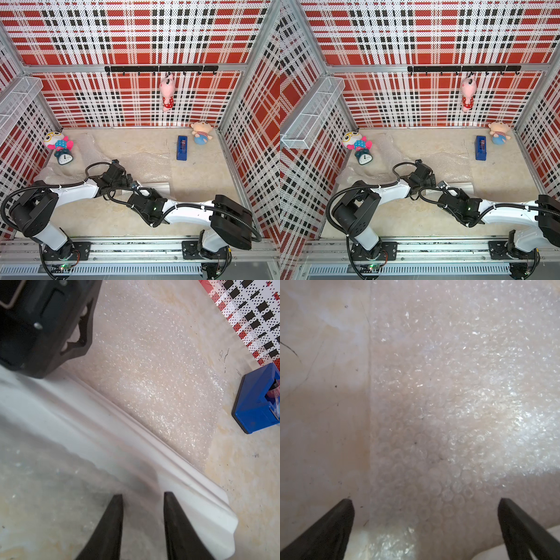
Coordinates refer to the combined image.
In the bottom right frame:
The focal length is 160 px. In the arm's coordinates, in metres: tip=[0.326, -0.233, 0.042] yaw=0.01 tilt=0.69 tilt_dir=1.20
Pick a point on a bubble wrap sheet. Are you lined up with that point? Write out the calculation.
Bubble wrap sheet: pixel (465, 376)
Spot straight below the gripper: (414, 494)
Offset right in the image ≈ 0.045 m
Offset up in the image ≈ 0.092 m
Image right, in the arm's axes = (cos(yaw), sin(yaw)) = (cos(0.01), sin(0.01)) = (1.000, 0.010)
Image up, in the arm's axes = (-sin(yaw), cos(yaw)) = (-0.010, 1.000)
Move = offset right · image right + offset up · image up = 0.045 · (1.000, 0.010) + 0.092 · (-0.010, 1.000) = (0.044, 0.092) m
New position = tip + move = (0.326, -0.233) + (0.044, 0.092) = (0.370, -0.141) m
Distance to move = √(0.044² + 0.092²) = 0.102 m
Lined up (within 0.02 m)? 0.102 ≥ 0.02, so no
